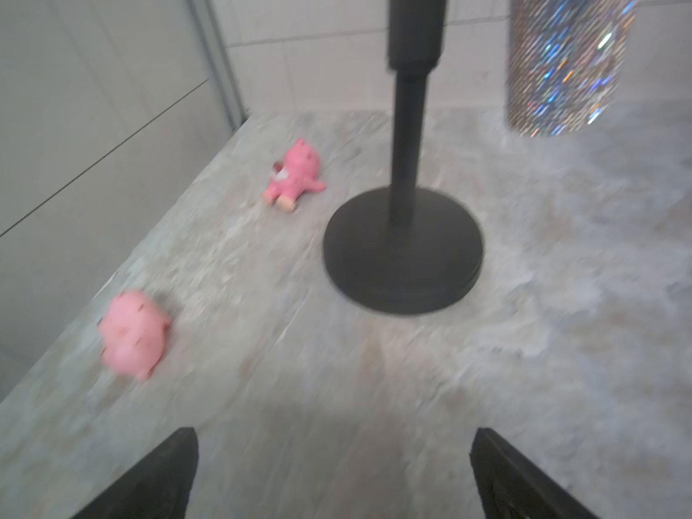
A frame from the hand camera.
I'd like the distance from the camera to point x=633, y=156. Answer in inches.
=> 10.2 inches
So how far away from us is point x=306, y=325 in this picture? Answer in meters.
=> 0.182 meters
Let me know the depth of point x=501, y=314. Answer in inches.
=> 6.9 inches
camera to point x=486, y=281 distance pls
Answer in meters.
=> 0.192 meters
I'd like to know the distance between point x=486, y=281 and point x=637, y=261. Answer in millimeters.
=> 94 millimeters
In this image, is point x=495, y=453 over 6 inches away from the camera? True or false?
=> False
